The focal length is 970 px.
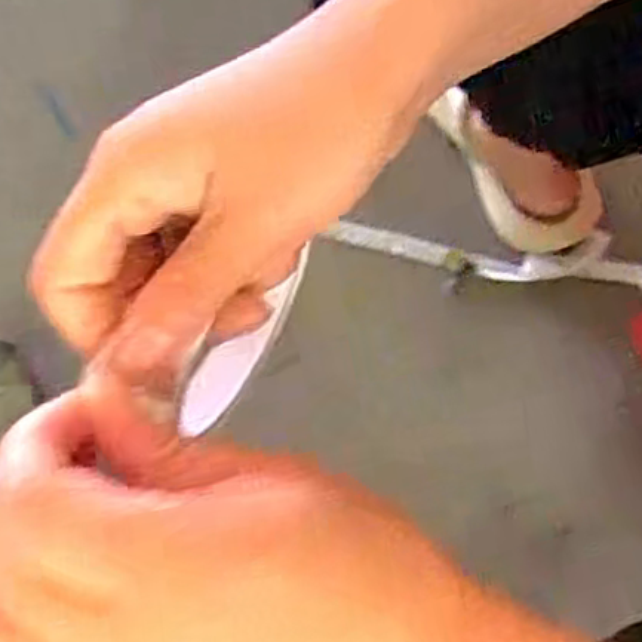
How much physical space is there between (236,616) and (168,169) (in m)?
0.113

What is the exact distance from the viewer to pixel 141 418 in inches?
10.38

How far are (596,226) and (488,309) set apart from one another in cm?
11.7

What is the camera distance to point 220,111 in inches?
10.38

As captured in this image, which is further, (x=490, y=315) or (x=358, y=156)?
(x=490, y=315)

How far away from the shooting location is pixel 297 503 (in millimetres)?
250

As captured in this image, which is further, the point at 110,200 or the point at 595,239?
the point at 595,239

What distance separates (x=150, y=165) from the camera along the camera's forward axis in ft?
0.870

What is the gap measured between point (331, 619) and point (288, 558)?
0.017 meters

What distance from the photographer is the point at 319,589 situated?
0.779 feet

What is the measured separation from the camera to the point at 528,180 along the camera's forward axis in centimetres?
73.8

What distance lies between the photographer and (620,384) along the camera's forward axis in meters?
0.829

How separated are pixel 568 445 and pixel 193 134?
623 millimetres

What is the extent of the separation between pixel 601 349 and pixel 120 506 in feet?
2.191

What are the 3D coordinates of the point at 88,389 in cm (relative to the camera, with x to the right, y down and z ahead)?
(-5.9, 1.6, 26.1)

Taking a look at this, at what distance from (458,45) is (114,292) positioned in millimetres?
123

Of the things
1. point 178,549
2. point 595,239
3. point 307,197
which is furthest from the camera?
point 595,239

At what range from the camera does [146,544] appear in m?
0.230

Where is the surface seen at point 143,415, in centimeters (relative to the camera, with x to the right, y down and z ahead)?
(-4.5, 2.3, 26.5)

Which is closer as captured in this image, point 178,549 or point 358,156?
point 178,549

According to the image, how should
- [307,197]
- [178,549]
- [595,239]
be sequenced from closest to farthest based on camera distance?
[178,549]
[307,197]
[595,239]

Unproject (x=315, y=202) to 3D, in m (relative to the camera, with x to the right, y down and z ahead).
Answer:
(-0.001, -0.033, 0.266)

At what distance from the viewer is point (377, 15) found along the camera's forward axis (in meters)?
0.269
